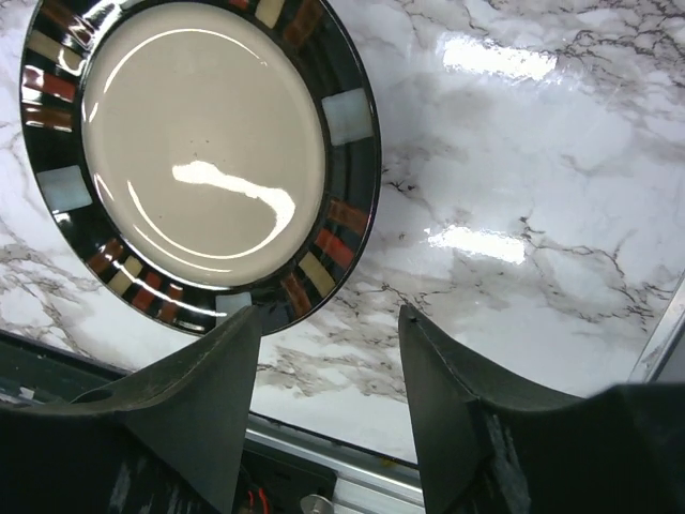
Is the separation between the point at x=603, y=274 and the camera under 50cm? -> Yep
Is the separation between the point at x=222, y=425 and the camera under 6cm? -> Nope
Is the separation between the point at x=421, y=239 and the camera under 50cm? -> Yep
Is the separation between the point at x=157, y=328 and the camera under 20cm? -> Nope
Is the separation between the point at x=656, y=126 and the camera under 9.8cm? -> Nope
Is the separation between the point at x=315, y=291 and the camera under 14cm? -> Nope
